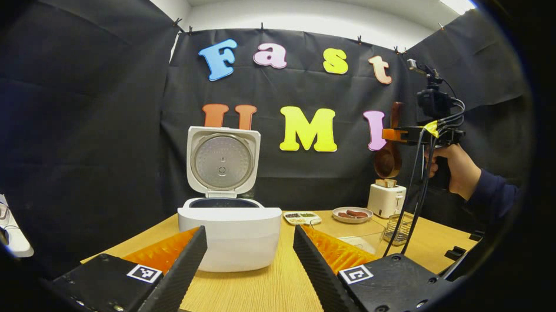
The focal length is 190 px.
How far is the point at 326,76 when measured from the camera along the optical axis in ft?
3.369

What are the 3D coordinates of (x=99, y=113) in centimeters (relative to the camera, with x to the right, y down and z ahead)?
(-75.4, -19.5, 50.5)

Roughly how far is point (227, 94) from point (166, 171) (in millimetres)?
620

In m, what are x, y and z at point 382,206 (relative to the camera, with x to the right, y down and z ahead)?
(0.475, 0.262, 0.731)

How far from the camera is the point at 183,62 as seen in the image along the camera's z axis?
931 mm

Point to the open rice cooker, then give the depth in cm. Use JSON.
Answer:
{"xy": [229, 229], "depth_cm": 29.7}

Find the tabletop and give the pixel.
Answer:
[259, 291]

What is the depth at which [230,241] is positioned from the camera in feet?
0.981

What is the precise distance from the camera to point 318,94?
1.027 m

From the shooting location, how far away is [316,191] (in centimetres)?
102.6

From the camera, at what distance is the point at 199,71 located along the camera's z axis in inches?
38.19

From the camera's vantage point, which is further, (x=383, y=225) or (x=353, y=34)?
(x=353, y=34)

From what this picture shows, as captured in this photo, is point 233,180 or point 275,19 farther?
point 275,19

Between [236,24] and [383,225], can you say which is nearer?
[383,225]

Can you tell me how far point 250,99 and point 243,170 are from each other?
586mm

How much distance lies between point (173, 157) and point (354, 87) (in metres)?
1.183

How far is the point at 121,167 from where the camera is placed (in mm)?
655

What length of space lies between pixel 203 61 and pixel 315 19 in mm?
980

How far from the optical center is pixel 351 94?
1037 mm
